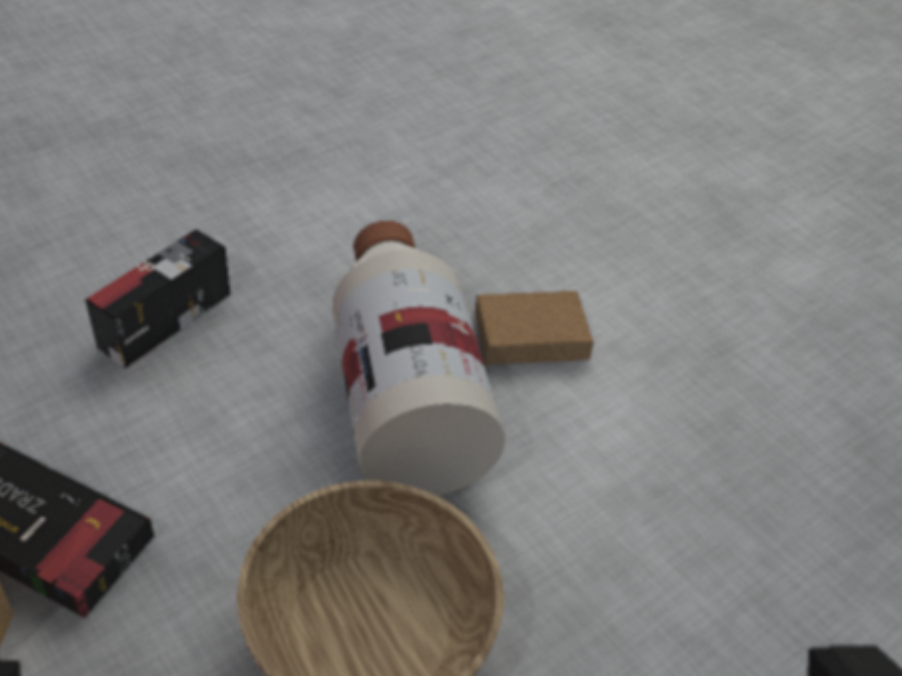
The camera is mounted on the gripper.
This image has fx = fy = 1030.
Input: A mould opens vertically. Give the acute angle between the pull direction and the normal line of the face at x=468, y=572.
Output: Approximately 59°.
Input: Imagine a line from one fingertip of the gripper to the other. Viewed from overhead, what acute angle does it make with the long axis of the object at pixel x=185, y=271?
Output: Approximately 50°.
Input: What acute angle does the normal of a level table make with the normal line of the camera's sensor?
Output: Approximately 45°.
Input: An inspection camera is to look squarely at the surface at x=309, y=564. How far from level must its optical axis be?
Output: Approximately 46°.
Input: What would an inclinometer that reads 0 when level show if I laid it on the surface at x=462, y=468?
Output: Approximately 90°.
